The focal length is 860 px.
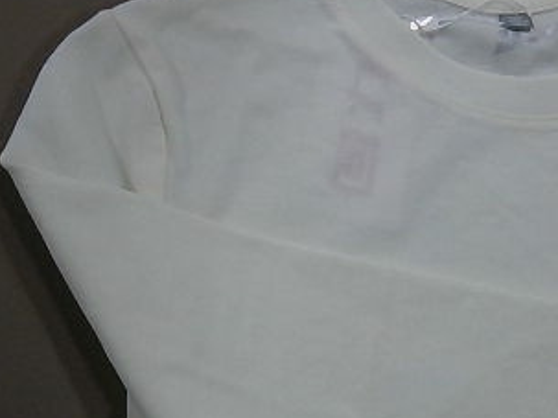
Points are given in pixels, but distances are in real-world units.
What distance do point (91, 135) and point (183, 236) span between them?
56mm

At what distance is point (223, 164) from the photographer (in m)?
0.363

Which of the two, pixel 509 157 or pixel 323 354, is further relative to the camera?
pixel 509 157

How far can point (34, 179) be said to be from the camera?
0.338m

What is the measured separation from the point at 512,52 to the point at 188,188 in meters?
0.178

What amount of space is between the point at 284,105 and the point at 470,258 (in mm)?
106

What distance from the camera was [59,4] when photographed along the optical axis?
14.48 inches

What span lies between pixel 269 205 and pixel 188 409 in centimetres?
9.2

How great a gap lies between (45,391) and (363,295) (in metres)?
0.135

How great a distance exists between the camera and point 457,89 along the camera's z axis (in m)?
0.406

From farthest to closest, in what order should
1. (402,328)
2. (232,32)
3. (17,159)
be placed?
(232,32) → (402,328) → (17,159)

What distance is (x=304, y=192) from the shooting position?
369 mm

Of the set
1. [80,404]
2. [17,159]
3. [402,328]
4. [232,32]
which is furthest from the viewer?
[232,32]

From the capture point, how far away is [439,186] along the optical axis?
0.387m

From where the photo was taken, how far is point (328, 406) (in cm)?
34.2

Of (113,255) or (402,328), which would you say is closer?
(113,255)

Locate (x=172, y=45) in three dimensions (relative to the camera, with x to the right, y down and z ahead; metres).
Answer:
(-0.047, -0.071, 0.374)

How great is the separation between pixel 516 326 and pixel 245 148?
141 mm

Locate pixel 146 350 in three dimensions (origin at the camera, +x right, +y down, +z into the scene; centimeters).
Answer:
(-5.1, 5.5, 32.8)

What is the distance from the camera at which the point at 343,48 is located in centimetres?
39.7

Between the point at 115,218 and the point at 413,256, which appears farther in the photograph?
the point at 413,256

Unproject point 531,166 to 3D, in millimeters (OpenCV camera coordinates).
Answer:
(117, -20, 404)

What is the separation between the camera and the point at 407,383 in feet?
1.161
